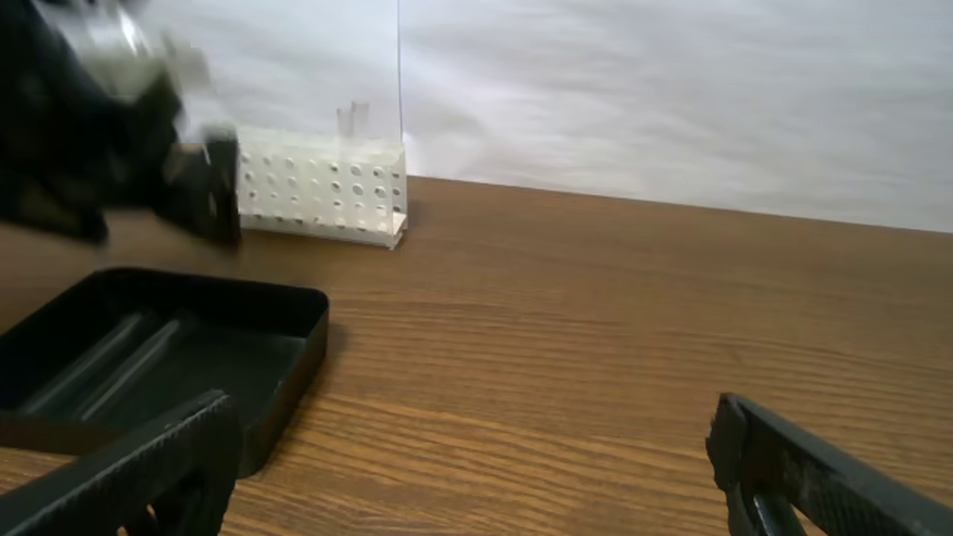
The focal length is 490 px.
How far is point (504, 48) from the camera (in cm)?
55.6
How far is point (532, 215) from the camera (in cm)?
57.4
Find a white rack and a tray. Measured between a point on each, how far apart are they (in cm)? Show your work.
White rack: at (322, 185), depth ≈ 47.3 cm
Tray: at (151, 335), depth ≈ 36.6 cm
Difference in the image plane ≈ 16.4 cm
Depth difference = 47.3 − 36.6 = 10.7 cm
Straight-line distance = √(difference in the image plane² + depth difference²) = √(16.4² + 10.7²) = 19.6 cm
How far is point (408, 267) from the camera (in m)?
0.469
